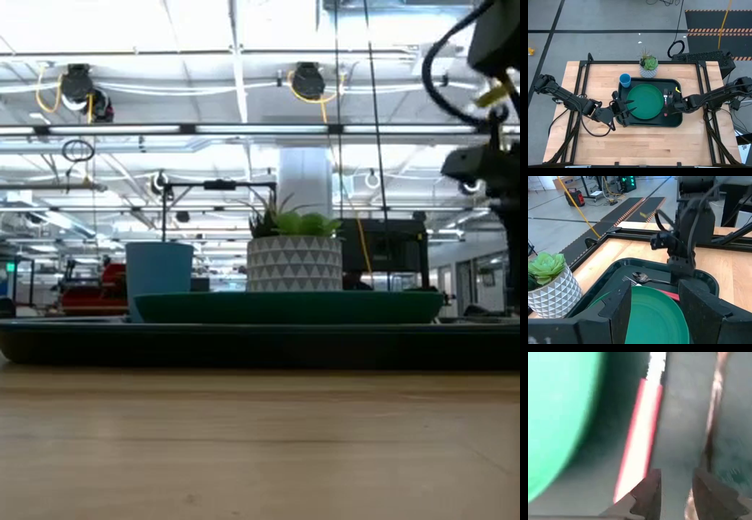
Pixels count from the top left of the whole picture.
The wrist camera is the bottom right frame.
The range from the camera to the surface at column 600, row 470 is fifteen centimetres.
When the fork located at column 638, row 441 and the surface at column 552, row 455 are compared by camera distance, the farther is the surface at column 552, row 455.
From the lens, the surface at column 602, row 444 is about fifteen centimetres away.
